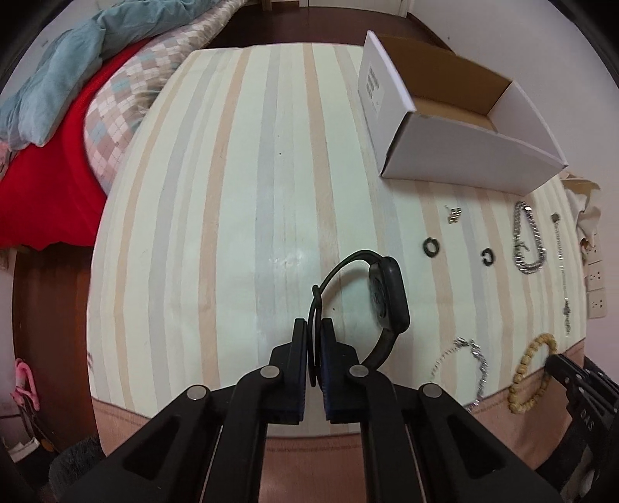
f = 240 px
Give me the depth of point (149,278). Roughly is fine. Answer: 0.15 m
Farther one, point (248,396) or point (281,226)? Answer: point (281,226)
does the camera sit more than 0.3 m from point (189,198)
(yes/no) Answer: no
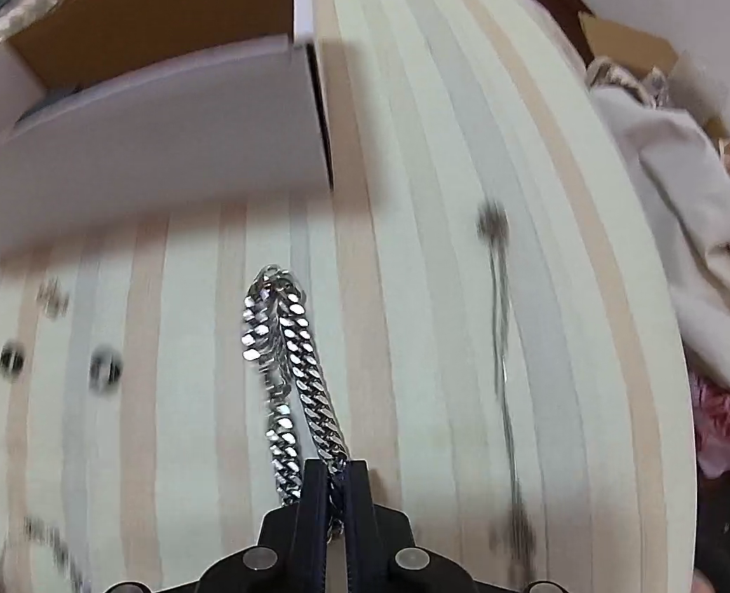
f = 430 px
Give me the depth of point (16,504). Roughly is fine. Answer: 0.12 m
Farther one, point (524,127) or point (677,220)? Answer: point (677,220)
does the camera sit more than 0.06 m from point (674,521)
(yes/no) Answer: yes
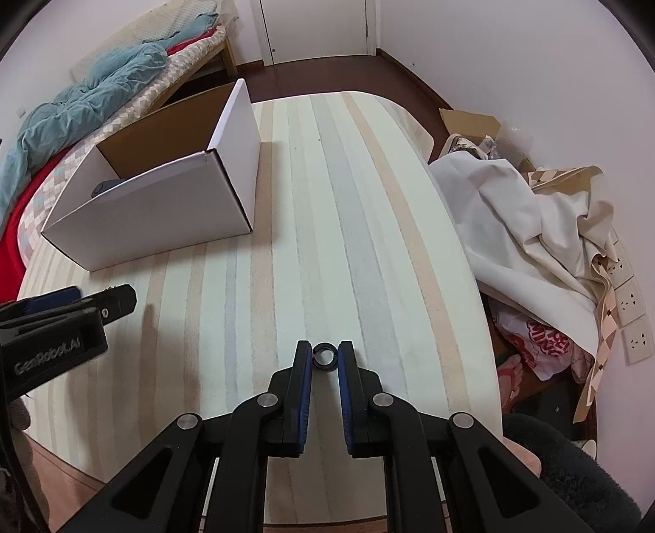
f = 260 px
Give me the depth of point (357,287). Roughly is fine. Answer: 0.15 m
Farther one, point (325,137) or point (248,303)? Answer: point (325,137)
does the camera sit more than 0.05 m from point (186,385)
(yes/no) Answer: yes
